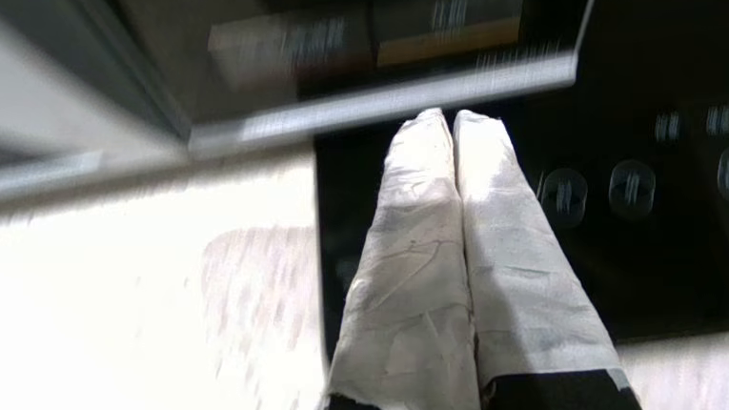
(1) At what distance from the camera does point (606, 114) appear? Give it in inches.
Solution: Roughly 7 inches.
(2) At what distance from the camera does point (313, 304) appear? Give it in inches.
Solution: Roughly 7 inches.
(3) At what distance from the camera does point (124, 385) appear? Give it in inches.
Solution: Roughly 7 inches.
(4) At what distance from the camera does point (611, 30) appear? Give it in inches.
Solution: Roughly 8 inches.
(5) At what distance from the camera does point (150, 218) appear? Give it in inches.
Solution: Roughly 8 inches.
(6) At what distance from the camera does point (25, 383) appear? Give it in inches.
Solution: Roughly 7 inches.
